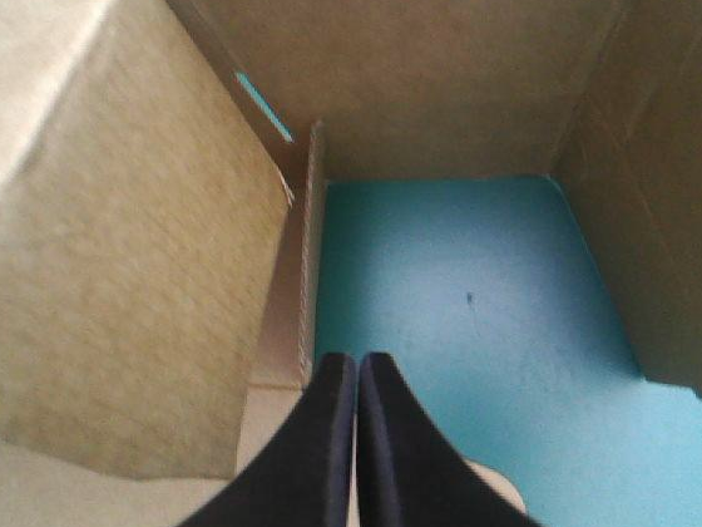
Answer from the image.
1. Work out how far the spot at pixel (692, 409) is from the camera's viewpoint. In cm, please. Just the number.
25.9
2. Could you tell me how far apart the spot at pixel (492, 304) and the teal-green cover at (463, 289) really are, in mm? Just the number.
14
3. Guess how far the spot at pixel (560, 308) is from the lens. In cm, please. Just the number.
27.5
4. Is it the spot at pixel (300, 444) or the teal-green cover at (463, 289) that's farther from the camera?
teal-green cover at (463, 289)
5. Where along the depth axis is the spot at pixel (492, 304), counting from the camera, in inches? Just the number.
11.0
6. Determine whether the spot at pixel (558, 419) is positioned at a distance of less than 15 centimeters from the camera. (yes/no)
No
